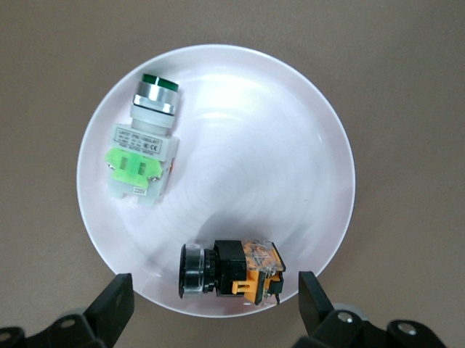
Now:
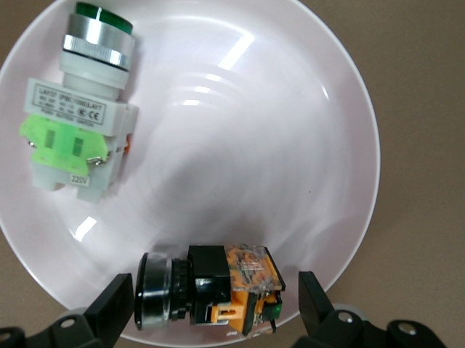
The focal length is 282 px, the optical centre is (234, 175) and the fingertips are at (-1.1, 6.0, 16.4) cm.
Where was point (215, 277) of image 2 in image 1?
[235, 261]
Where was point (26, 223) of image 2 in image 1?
[100, 223]
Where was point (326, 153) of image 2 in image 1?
[317, 172]
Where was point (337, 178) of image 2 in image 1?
[326, 191]
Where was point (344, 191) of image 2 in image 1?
[331, 200]
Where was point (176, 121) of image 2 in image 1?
[206, 148]
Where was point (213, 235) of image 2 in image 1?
[233, 233]
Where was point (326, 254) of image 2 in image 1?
[318, 247]
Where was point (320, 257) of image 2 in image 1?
[313, 250]
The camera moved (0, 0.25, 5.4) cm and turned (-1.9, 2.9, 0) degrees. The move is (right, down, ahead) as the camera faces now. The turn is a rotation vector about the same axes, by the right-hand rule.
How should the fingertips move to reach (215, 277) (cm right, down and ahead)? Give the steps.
Same point in image 1: (235, 261)
Lens distortion: small
Without the rotation = (235, 261) rotated by (1.9, -2.9, 0) degrees = (221, 251)
Parallax in y = 251 - 277 = -26 px
Pixels from centre = 251 - 175 = 76 px
Depth = (focal length * move down - pixels from centre * move ahead) / parallax = (282 * 0.25 - 76 * 5.4) / (-26) = (70.5 - 410.4) / (-26) = -339.9 / (-26) = 13.1 cm
Right of the camera = (x - centre x) * depth / focal length = (215 - 234) * 13.1 / 282 = -0.9 cm
Down from the camera = (y - centre y) * depth / focal length = (277 - 175) * 13.1 / 282 = 4.7 cm
From the fingertips = (right, down, depth) - fingertips = (-0.9, 4.7, 13.1) - (-1.1, 6.0, 16.4) = (0.2, -1.3, -3.3) cm
Is that point where the fingertips would close? maybe
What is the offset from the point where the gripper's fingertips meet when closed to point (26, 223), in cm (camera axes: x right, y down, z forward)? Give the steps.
Same point in image 1: (100, 223)
Lens distortion: small
Without the rotation = (100, 223) rotated by (1.9, -2.9, 0) degrees = (83, 215)
Parallax in x = 83 - 26 = 57 px
Pixels from centre = 83 - 234 = -151 px
Depth = (focal length * move right - pixels from centre * move ahead) / parallax = (282 * 0 - (-151) * 5.4) / 57 = (0 - (-815.4)) / 57 = 815.4 / 57 = 14.3 cm
Right of the camera ≈ -10.7 cm
Down from the camera ≈ 2.5 cm
From the fingertips = (right, down, depth) - fingertips = (-10.7, 2.5, 14.3) - (-1.1, 6.0, 16.4) = (-9.6, -3.5, -2.1) cm
Is that point where the fingertips would close? no
